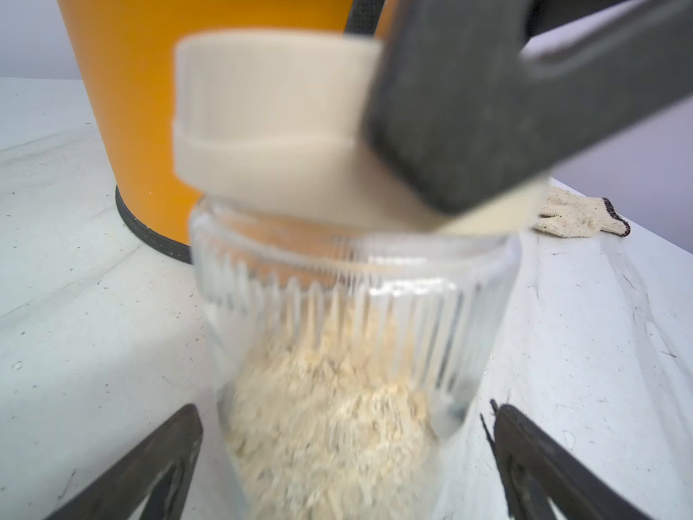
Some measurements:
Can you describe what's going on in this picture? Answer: A clear, ribbed container with a cream lid, partly filled with pale flaky material, is seen up close among the dark parts of a gripper. Behind it, a large orange object with a black bottom edge stands on a white, marbled surface. A cream-coloured glove lies further back on the right.
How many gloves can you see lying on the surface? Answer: There is one glove.
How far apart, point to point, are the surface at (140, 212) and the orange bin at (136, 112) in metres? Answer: Straight line: 0.073 m.
